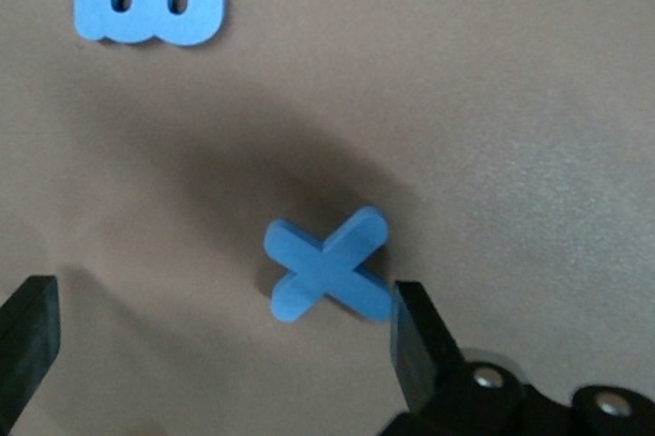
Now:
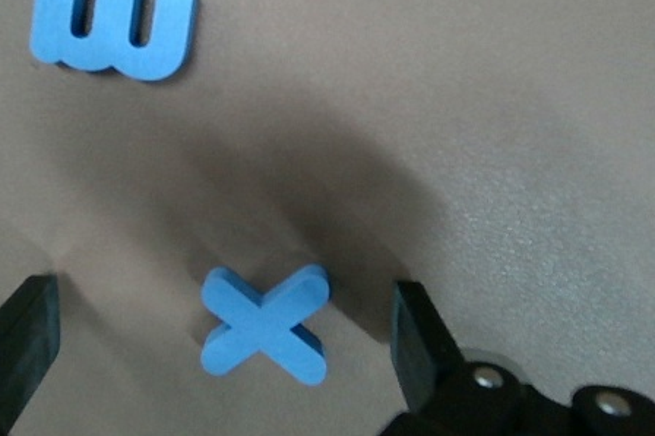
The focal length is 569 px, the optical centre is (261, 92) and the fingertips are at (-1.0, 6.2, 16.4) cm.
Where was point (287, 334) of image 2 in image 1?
[351, 274]
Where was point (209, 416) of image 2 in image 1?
[285, 364]
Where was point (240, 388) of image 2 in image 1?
[311, 333]
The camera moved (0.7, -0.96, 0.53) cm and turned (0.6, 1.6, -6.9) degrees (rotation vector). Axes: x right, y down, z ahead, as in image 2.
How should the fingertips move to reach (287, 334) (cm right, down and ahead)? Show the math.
Match in image 1: (351, 274)
Lens distortion: small
Corrected for the turn = (351, 274) rotated by (-0.6, -1.6, 6.9) degrees = (312, 288)
Parallax in y = 288 - 334 = -46 px
Pixels from centre = 288 - 92 = 196 px
Depth = (focal length * move down - pixels from centre * move ahead) / parallax = (569 * (-0.96) - 196 * 0.53) / (-46) = (-546.24 - 103.88) / (-46) = -650.12 / (-46) = 14.1 cm
Right of the camera = (x - centre x) * depth / focal length = (287 - 261) * 14.1 / 569 = 0.6 cm
Down from the camera = (y - centre y) * depth / focal length = (334 - 92) * 14.1 / 569 = 6.0 cm
From the fingertips = (right, down, depth) - fingertips = (0.6, 6.0, 14.1) - (-1.0, 6.2, 16.4) = (1.6, -0.2, -2.3) cm
Between the fingers? yes
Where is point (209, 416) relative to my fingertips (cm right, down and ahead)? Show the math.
Match in image 1: (285, 364)
Lens distortion: small
Corrected for the turn = (285, 364) rotated by (-0.6, -1.6, 6.9) degrees = (236, 371)
Parallax in y = 371 - 416 = -45 px
Pixels from centre = 371 - 92 = 279 px
Depth = (focal length * move down - pixels from centre * move ahead) / parallax = (569 * (-0.96) - 279 * 0.53) / (-45) = (-546.24 - 147.87) / (-45) = -694.11 / (-45) = 15.4 cm
Right of the camera = (x - centre x) * depth / focal length = (209 - 261) * 15.4 / 569 = -1.4 cm
Down from the camera = (y - centre y) * depth / focal length = (416 - 92) * 15.4 / 569 = 8.8 cm
From the fingertips = (right, down, depth) - fingertips = (-1.4, 8.8, 15.4) - (-1.0, 6.2, 16.4) = (-0.4, 2.6, -1.0) cm
Between the fingers? no
